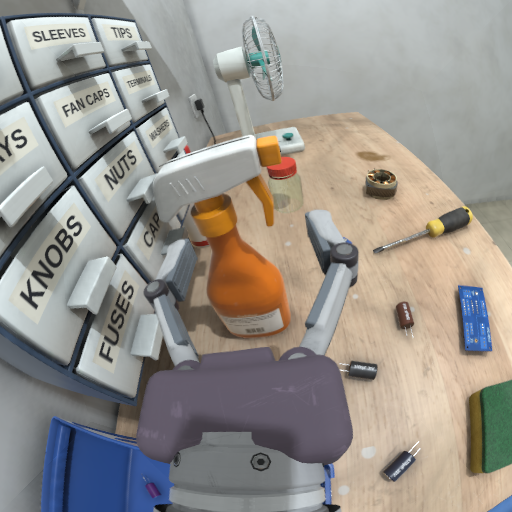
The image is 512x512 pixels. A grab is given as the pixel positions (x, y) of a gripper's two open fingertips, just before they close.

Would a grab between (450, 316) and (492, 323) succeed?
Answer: Yes

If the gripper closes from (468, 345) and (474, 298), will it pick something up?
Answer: No

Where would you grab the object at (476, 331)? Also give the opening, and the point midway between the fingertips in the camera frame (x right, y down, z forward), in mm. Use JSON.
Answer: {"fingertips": [[452, 318], [491, 321]], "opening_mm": 65, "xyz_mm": [276, 82, 218]}

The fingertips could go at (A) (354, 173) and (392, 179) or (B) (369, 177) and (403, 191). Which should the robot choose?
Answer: B

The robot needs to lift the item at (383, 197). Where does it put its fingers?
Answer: [[360, 185], [401, 191]]

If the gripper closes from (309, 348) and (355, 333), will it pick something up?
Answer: No

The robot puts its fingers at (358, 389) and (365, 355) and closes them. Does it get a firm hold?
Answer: Yes

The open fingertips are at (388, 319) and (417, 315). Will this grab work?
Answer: Yes

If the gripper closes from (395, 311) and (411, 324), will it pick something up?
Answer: No

